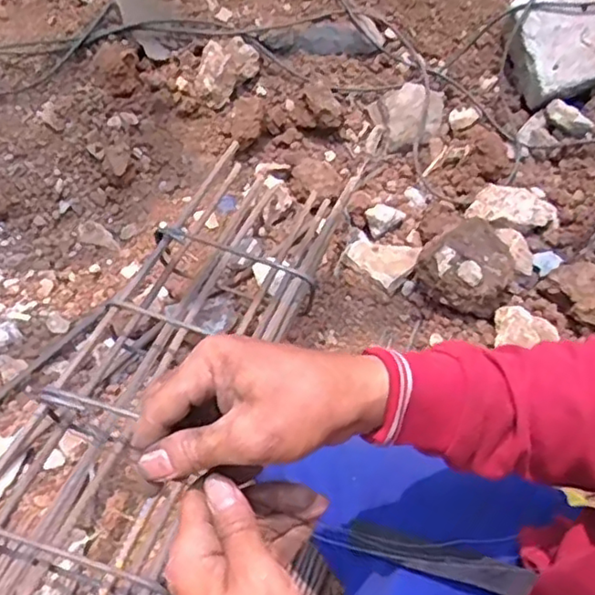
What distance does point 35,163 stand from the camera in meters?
1.127

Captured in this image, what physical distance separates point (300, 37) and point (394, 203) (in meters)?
0.377

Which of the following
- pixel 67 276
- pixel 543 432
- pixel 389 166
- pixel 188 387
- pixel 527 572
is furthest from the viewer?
pixel 389 166

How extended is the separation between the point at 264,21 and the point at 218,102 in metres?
0.176

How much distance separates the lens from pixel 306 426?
0.325 meters

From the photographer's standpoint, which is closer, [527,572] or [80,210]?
[527,572]

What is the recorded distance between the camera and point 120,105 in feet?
3.831

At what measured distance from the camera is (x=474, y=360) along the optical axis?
37.5cm

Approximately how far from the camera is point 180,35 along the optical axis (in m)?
1.187

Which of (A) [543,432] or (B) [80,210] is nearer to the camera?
(A) [543,432]

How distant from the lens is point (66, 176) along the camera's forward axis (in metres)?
1.127

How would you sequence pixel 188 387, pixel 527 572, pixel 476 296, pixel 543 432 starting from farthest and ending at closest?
pixel 476 296 > pixel 527 572 > pixel 543 432 > pixel 188 387

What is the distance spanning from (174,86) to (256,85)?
0.161m

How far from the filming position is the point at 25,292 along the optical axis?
3.523 feet

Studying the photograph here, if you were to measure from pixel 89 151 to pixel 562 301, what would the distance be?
0.845 m

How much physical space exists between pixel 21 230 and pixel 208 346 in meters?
0.887

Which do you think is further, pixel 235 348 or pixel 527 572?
pixel 527 572

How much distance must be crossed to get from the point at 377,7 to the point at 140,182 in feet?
1.960

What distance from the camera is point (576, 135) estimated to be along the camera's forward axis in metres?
1.122

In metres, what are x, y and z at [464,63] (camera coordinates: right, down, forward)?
(0.323, -0.451, 1.221)

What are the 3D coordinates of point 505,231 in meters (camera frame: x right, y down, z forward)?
(0.353, -0.113, 1.078)

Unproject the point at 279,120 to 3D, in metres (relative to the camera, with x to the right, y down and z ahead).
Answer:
(-0.034, -0.340, 1.219)

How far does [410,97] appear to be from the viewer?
1.189m
